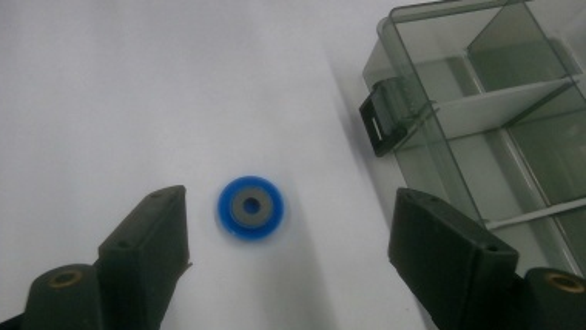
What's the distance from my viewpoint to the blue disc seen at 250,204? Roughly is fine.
Maybe 15 cm.
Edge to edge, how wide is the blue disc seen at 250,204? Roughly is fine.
It's about 3 cm across.
